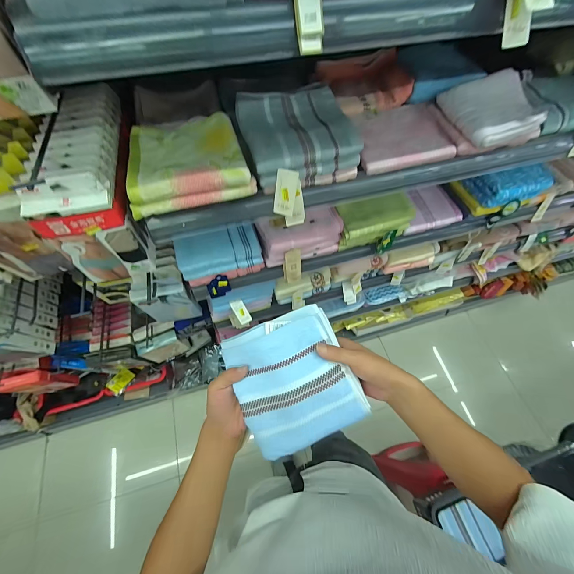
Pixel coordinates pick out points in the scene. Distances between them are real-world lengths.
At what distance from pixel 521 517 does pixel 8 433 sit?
1742 millimetres

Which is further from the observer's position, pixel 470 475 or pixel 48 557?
pixel 48 557

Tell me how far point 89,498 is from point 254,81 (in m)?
2.058

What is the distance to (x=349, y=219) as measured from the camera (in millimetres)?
662

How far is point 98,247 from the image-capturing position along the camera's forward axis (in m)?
0.439

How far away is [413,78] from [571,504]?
2.426 ft

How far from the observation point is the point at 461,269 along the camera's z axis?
128.6 centimetres

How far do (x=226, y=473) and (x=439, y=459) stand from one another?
0.293m

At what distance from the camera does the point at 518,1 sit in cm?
29.1

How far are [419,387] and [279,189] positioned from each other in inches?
14.51

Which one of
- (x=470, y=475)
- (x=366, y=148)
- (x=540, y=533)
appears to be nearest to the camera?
(x=540, y=533)

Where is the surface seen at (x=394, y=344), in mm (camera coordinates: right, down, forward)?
(923, 494, 2264)

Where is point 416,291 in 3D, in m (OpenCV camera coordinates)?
(0.606, 0.019, 1.234)

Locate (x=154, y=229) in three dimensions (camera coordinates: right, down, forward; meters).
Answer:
(-0.225, -0.098, 0.449)

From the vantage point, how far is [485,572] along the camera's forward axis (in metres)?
0.235

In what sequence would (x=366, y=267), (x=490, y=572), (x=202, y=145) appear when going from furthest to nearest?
(x=366, y=267), (x=202, y=145), (x=490, y=572)

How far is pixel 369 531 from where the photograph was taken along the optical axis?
0.307 meters

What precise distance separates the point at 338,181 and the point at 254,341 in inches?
12.96

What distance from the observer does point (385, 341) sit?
231.7 cm

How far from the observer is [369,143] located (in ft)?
1.680

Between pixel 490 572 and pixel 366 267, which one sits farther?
pixel 366 267

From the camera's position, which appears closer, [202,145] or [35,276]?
[202,145]

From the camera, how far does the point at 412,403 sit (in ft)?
1.173
